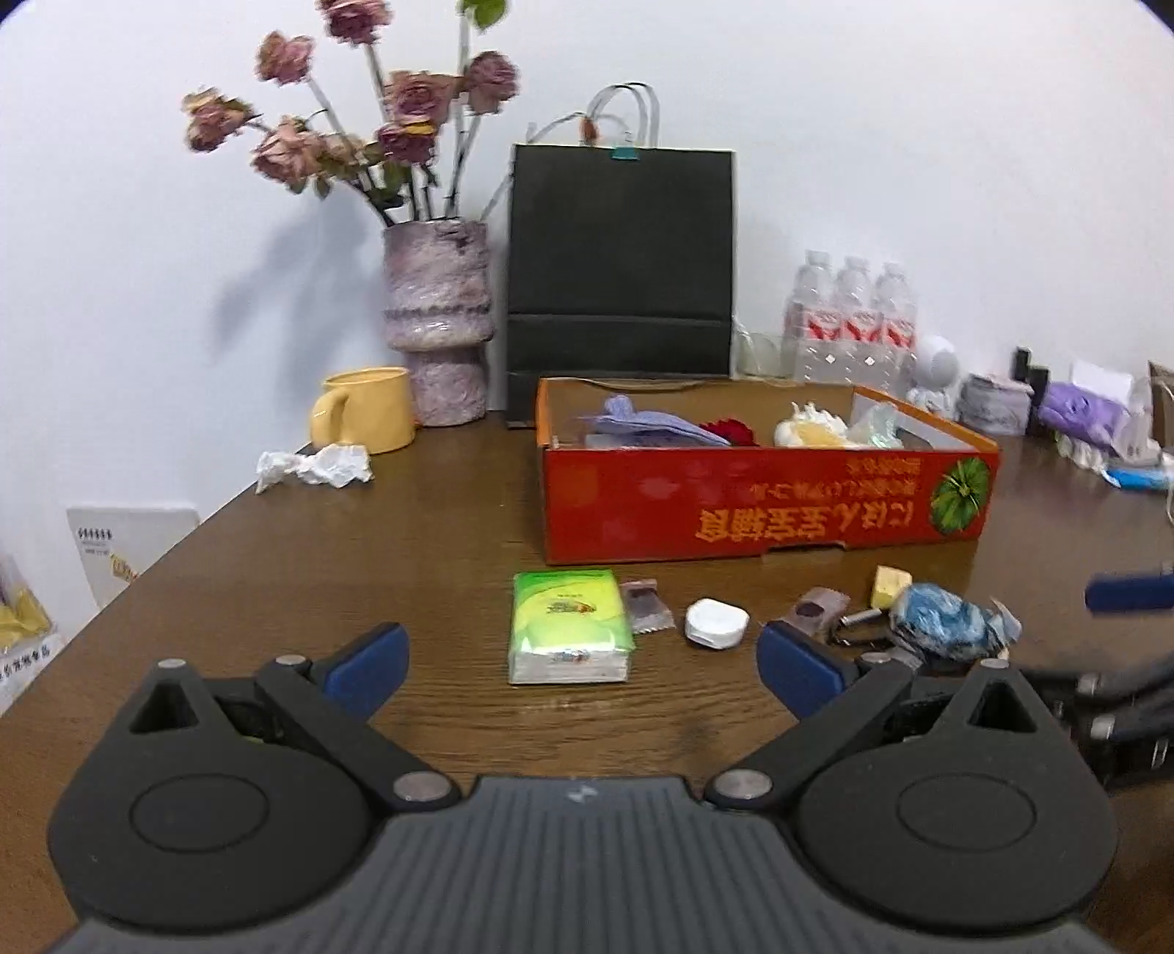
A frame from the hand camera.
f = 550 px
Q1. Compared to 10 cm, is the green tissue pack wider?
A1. No.

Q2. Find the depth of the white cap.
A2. About 24.0 cm.

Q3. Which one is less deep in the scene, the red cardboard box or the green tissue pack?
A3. The green tissue pack.

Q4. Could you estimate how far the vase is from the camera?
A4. About 56.6 cm.

